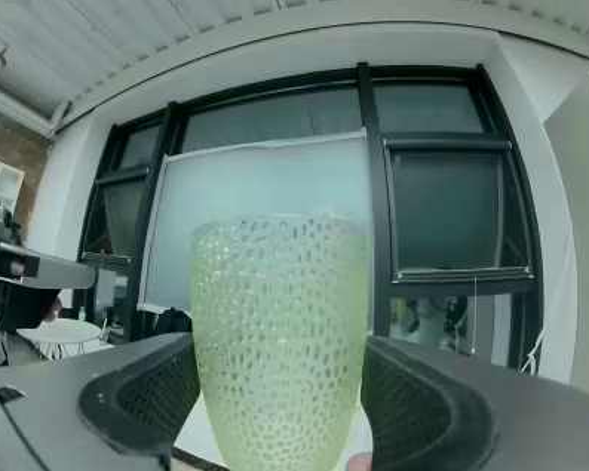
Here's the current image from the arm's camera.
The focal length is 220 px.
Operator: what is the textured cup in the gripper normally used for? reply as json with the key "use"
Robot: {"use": "holding drinks"}
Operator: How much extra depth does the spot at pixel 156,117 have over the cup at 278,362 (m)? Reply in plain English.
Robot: From the camera, the spot at pixel 156,117 is more distant than the cup at 278,362 by 1.84 m.
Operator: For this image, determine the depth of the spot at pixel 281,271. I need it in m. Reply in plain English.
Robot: The range from the camera to the spot at pixel 281,271 is 0.08 m.
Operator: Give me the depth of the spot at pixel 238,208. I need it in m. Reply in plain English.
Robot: Measured from the camera, the spot at pixel 238,208 is 1.48 m away.
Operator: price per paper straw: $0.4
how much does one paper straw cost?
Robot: one paper straw costs $0.4.
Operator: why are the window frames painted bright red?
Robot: they aren't red, the window frames are black.
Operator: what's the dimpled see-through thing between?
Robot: the two dark gripper jaws
